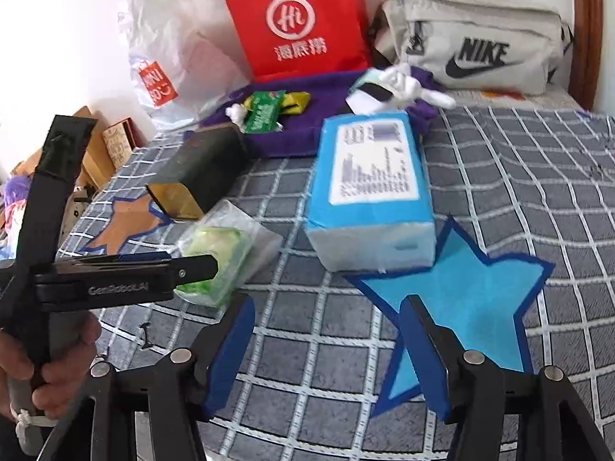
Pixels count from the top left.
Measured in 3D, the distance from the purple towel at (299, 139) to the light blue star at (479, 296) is twenty-six centimetres.
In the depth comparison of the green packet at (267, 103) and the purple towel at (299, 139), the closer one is the purple towel.
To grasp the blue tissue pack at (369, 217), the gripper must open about nine centimetres.
